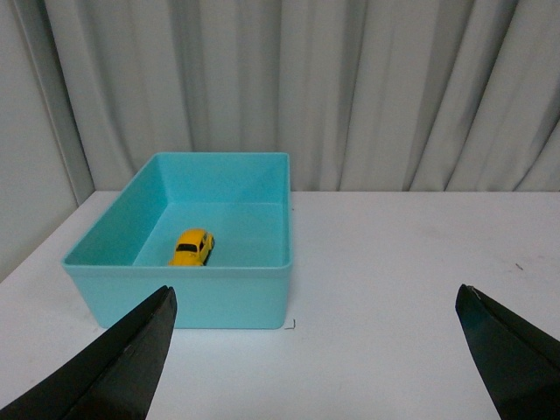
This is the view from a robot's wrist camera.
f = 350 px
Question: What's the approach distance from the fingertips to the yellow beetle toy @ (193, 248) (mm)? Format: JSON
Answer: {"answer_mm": 306}

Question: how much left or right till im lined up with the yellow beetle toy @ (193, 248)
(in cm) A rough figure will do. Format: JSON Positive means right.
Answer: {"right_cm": -12}

